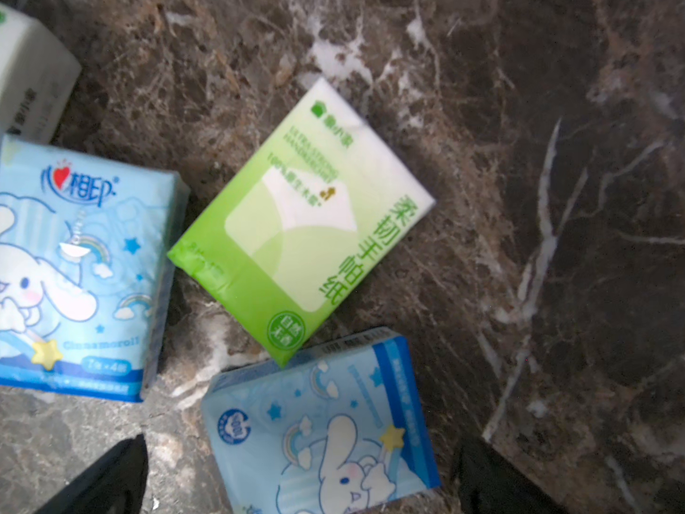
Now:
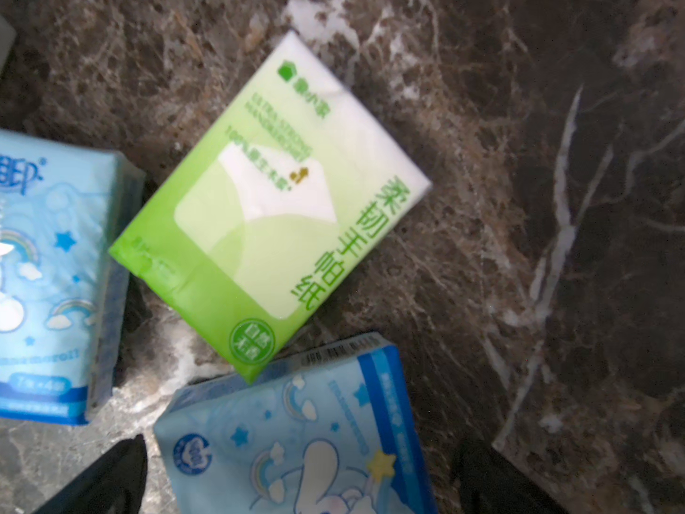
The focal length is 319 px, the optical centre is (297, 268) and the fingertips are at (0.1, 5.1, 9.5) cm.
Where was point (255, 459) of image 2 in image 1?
[287, 431]
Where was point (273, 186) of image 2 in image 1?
[305, 202]
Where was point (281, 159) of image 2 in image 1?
[312, 180]
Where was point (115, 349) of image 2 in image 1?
[160, 340]
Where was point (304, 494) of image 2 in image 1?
[328, 461]
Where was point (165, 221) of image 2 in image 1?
[216, 230]
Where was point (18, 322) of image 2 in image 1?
[91, 313]
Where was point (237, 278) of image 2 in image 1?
[275, 277]
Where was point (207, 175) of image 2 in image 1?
[252, 193]
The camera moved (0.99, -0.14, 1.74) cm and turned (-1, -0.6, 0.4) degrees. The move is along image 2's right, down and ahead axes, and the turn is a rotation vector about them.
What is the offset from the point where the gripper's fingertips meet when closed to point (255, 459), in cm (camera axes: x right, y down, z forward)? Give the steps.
Same point in image 1: (287, 431)
Lens distortion: small
Without the rotation = (287, 431) rotated by (1, 0.6, -0.4) degrees = (292, 424)
Disparity in x = 292 - 255 = 37 px
Pixels from centre = 292 - 297 = -5 px
Depth = (focal length * move right - pixels from centre * move ahead) / disparity = (319 * 0.99 - (-5) * 1.74) / 37 = (315.81 - (-8.7)) / 37 = 324.51 / 37 = 8.8 cm
Right of the camera ≈ -1.2 cm
Down from the camera ≈ 4.9 cm
Offset = (right, down, depth) - fingertips = (-1.2, 4.9, 8.8) - (0.1, 5.1, 9.5) = (-1.3, -0.2, -0.7) cm
Between the fingers? yes
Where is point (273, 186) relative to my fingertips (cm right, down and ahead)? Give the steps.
Same point in image 1: (305, 202)
Lens distortion: small
Without the rotation = (305, 202) rotated by (1, 0.6, -0.4) degrees = (308, 196)
Disparity in x = 308 - 273 = 35 px
Pixels from centre = 308 - 297 = 11 px
Depth = (focal length * move right - pixels from centre * move ahead) / disparity = (319 * 0.99 - 11 * 1.74) / 35 = (315.81 - 19.14) / 35 = 296.67 / 35 = 8.5 cm
Right of the camera ≈ -0.6 cm
Down from the camera ≈ -2.0 cm
Offset = (right, down, depth) - fingertips = (-0.6, -2.0, 8.5) - (0.1, 5.1, 9.5) = (-0.7, -7.1, -1.0) cm
Between the fingers? no
